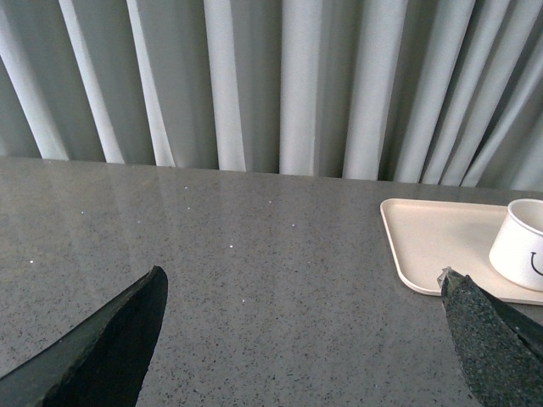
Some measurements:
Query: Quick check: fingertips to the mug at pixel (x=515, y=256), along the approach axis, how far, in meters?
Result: around 0.238 m
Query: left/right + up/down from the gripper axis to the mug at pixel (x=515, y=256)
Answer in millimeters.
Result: right by 282 mm and down by 179 mm
